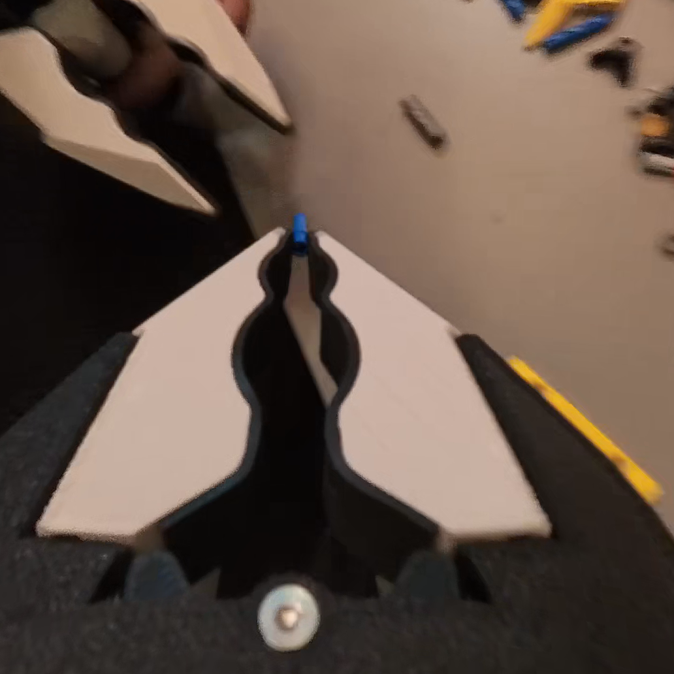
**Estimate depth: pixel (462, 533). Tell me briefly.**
Estimated at 6.8 centimetres.

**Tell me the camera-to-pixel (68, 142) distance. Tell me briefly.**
It's about 16.6 centimetres away.

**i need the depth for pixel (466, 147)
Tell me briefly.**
Close to 21.0 centimetres.

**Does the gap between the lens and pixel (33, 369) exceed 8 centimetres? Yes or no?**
Yes

